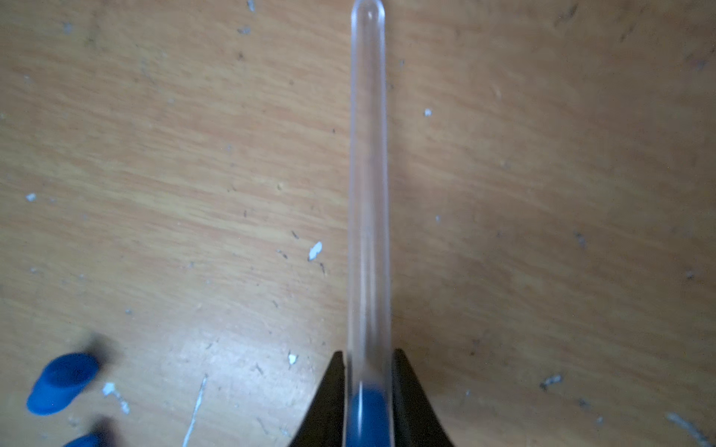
For alignment with the blue stopper @ x=71, y=371, the direction of travel is left.
The camera sees the blue stopper @ x=71, y=371 at a depth of 10.5 cm.
